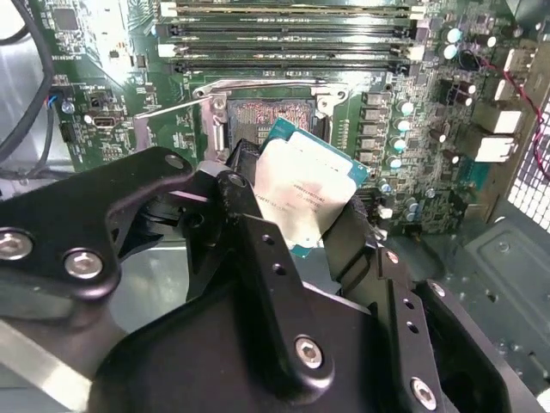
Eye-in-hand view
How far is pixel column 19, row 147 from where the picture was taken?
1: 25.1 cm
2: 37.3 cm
1: 25.1 cm
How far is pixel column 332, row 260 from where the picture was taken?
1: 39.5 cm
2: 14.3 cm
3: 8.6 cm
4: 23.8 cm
2: 14.3 cm
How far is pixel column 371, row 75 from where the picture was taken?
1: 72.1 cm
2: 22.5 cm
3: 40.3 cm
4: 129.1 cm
2: 22.5 cm
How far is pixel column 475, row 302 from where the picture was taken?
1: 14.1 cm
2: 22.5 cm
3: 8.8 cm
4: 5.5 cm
2: 22.5 cm
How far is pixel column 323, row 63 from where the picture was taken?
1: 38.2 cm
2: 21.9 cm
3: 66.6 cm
2: 21.9 cm
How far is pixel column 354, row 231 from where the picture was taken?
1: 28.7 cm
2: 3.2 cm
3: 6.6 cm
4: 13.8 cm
4: 13.8 cm
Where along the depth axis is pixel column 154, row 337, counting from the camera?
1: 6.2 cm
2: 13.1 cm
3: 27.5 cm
1: 6.2 cm
